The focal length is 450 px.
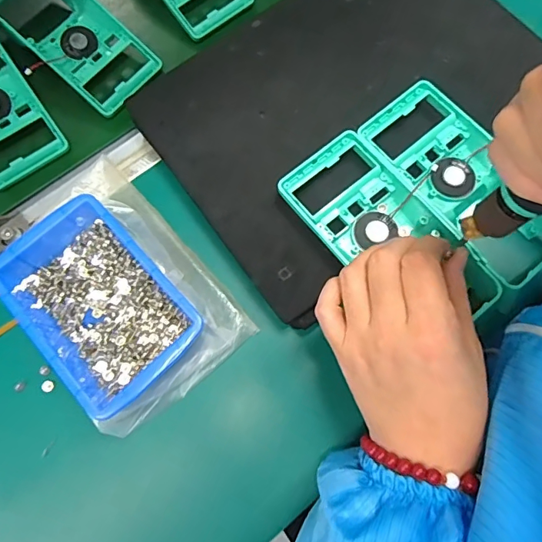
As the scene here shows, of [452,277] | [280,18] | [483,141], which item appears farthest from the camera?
[280,18]

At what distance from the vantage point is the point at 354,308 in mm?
272

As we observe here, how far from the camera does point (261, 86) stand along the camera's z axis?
392 mm

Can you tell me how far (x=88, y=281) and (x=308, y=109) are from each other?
239 mm

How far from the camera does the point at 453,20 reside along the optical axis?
1.354ft

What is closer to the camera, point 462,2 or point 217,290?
point 217,290

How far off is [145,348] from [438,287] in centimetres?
22.2

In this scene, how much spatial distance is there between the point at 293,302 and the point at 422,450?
13.6 centimetres

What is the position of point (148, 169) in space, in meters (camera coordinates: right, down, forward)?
(-0.113, -0.095, 0.410)

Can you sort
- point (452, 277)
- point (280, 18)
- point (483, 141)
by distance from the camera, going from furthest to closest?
1. point (280, 18)
2. point (483, 141)
3. point (452, 277)

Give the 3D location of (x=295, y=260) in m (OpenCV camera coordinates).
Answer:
(0.019, -0.010, 0.353)

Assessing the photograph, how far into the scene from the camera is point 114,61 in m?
0.438

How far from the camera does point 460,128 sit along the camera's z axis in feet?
1.203

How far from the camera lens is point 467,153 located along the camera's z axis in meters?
0.370

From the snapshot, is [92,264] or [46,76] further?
[46,76]

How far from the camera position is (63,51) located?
0.422 metres

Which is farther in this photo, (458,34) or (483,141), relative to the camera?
(458,34)

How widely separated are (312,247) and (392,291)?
4.16 inches

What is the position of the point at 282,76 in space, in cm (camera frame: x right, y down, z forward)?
(1.0, -17.6, 39.5)

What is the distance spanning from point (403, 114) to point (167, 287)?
234mm

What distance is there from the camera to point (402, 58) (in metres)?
0.400

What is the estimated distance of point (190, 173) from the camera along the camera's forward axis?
37.4 centimetres

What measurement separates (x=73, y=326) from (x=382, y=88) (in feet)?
1.091
